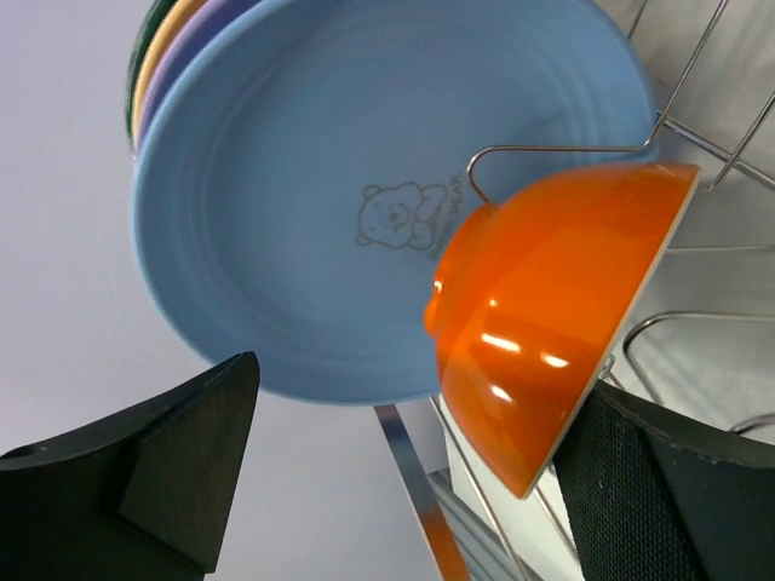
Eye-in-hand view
If this photo were flipped horizontally, which side would the orange bowl located at column 545, row 327 be on, left or right?
A) right B) left
B
Which way should the gripper drift, right or left, to bump into the orange bowl located at column 545, row 327?
A) right B) left
A
